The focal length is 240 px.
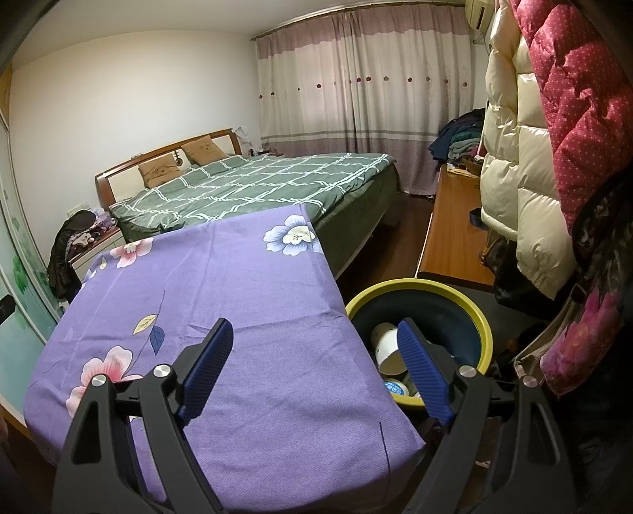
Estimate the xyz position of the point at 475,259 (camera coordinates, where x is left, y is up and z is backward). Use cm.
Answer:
(-49.3, -0.1, -62.5)

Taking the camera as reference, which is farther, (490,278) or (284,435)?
(490,278)

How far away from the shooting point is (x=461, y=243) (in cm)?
71.0

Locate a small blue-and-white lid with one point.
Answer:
(396, 388)

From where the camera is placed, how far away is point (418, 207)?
247.6 centimetres

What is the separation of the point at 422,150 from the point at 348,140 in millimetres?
958

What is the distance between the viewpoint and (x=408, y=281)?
0.399 m

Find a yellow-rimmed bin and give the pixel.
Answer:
(481,320)

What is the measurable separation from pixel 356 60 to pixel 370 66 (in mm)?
200

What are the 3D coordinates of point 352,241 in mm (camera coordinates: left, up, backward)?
(-211, 96, -1331)

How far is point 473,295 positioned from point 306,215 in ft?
1.617

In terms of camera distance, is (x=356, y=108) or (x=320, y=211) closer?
(x=320, y=211)

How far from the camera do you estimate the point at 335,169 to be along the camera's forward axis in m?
1.689

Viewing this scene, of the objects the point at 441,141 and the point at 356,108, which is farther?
the point at 356,108

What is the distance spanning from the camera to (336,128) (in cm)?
282.5

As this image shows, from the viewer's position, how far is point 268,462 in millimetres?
149

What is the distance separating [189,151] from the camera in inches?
91.02

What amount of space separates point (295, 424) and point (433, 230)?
0.806 metres

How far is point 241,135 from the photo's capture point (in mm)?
2999

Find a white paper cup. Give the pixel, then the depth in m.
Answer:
[386,344], 0.372 m
